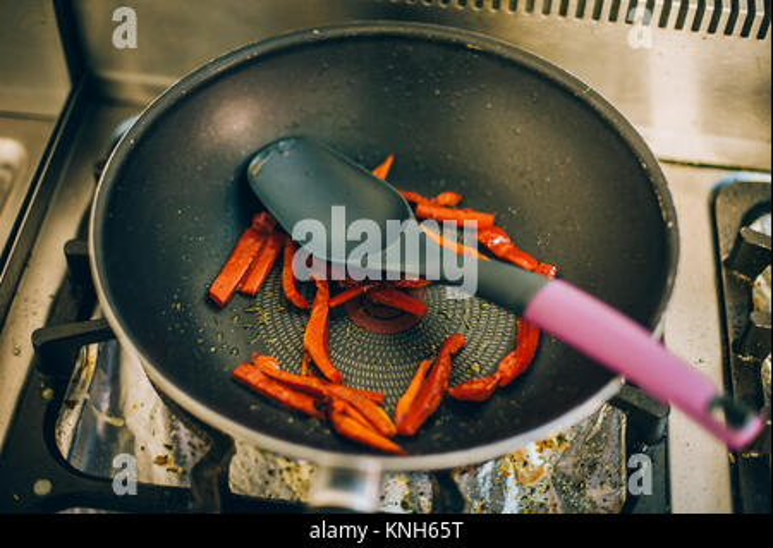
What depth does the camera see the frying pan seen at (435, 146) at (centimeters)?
I'd estimate 64.2 cm.
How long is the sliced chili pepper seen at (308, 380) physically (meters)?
Maybe 0.067 m.
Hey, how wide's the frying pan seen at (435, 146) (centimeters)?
Roughly 30.5 cm.
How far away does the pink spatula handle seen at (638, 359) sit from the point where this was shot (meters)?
0.471 m from the camera.
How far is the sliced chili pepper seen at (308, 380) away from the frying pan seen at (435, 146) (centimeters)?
~16.3 cm
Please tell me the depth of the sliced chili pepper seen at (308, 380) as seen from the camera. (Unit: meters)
0.561 m from the camera.
